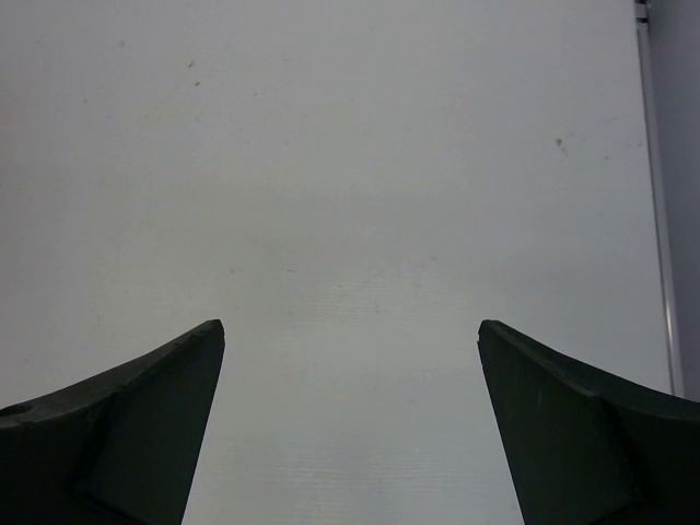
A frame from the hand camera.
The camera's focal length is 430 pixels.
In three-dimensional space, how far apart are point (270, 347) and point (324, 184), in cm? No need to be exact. 19 centimetres
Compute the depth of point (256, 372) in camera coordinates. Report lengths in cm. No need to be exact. 43 centimetres
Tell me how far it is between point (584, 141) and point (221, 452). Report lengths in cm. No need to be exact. 52 centimetres
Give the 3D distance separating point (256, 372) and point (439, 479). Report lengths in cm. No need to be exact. 21 centimetres
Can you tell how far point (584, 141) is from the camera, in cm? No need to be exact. 50 centimetres
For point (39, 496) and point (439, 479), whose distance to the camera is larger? Point (439, 479)
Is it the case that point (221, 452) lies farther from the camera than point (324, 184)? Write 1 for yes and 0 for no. 0
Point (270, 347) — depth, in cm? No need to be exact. 44 centimetres
